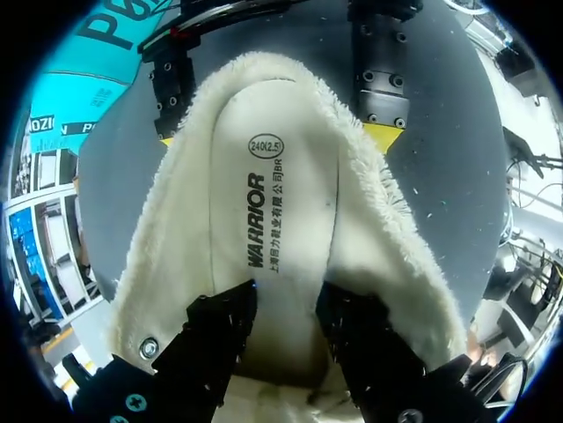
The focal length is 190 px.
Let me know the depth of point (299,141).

3.2in.

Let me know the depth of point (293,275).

3.8in.

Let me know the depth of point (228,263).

3.9in.

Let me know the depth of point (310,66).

3.4in.

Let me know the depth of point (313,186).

3.4in.

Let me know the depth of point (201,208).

3.6in.

